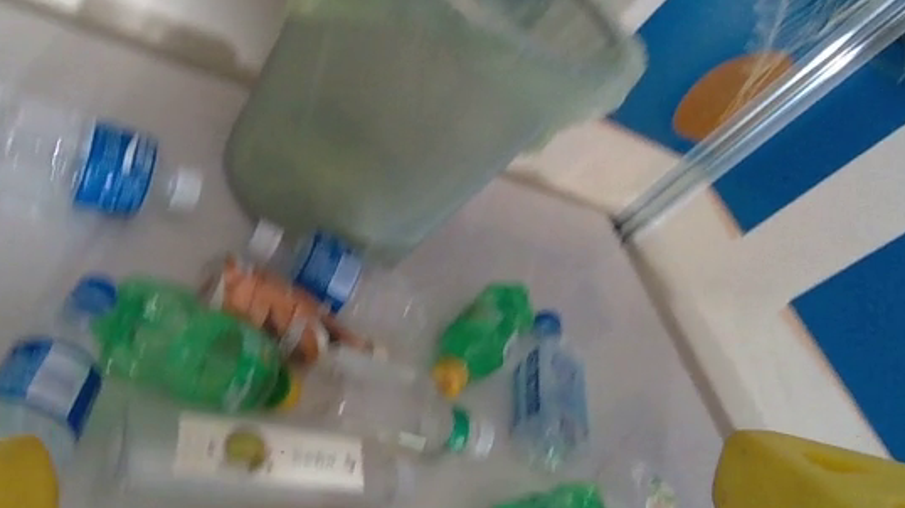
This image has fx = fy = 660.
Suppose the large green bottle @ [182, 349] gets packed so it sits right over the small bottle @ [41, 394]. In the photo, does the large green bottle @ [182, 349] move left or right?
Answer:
left
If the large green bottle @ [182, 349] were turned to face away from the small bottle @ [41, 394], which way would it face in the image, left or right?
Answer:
right
